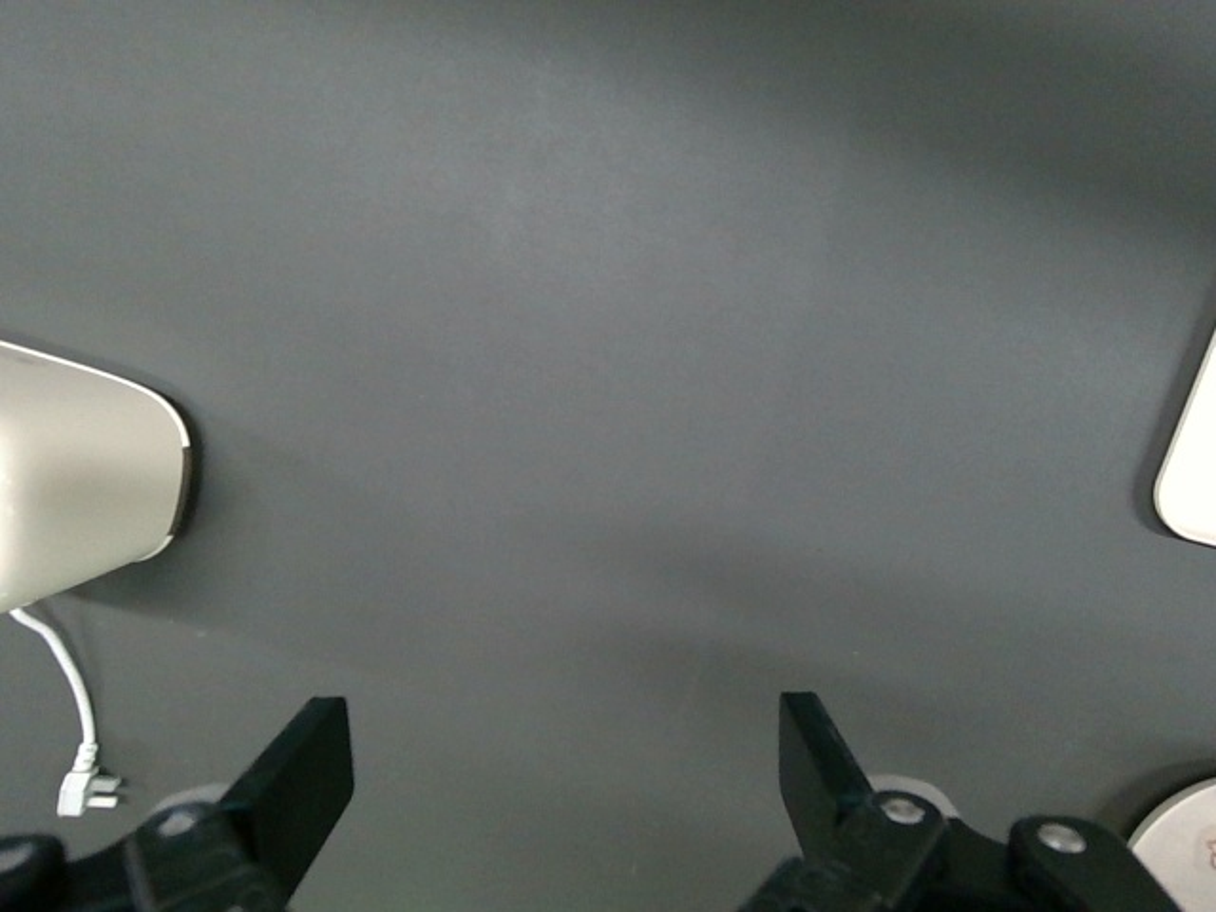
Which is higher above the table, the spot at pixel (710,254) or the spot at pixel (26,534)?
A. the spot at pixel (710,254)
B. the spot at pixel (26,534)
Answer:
B
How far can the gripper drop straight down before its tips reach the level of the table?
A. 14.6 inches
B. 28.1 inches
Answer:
A
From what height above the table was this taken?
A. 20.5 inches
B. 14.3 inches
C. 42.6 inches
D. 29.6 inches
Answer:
A
